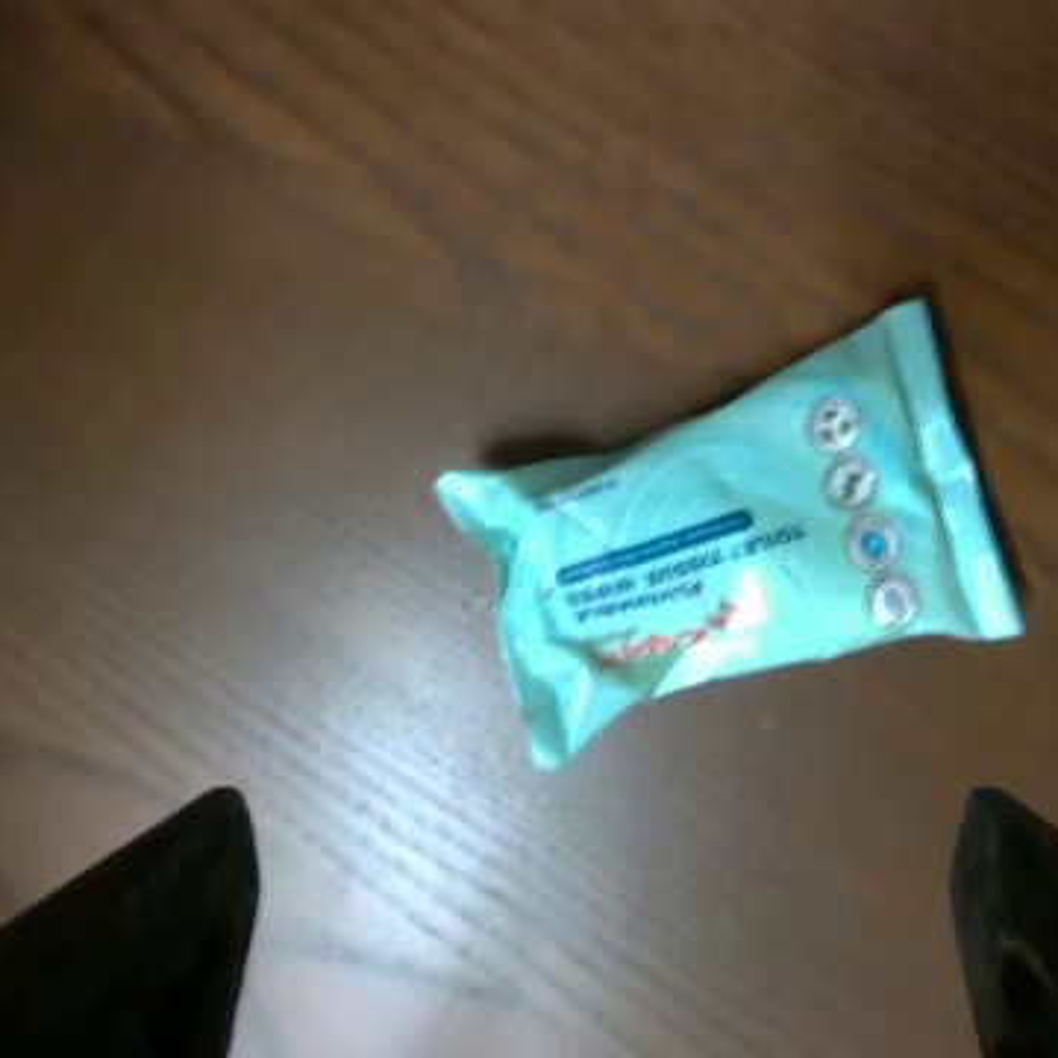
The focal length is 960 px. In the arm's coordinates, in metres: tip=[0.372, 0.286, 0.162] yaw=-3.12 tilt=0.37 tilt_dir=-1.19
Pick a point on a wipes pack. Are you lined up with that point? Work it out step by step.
Wipes pack: pixel (756, 545)
Going straight down, the gripper lands at: (677, 617)
Error right in the image ≈ 0.019 m
Error up in the image ≈ 0.019 m
Image right, in the arm's axes = (cos(yaw), sin(yaw)) = (cos(-3.12), sin(-3.12)) = (-1.000, -0.022)
Image up, in the arm's axes = (-sin(yaw), cos(yaw)) = (0.022, -1.000)
Move = error right · image right + error up · image up = 0.019 · (-1.000, -0.022) + 0.019 · (0.022, -1.000) = (-0.019, -0.019) m
Target = tip + move = (0.372, 0.286) + (-0.019, -0.019) = (0.353, 0.267) m
Distance to move = √((-0.019)² + (-0.019)²) = 0.027 m
Lined up (within 0.02 m)? 0.027 ≥ 0.02, so no
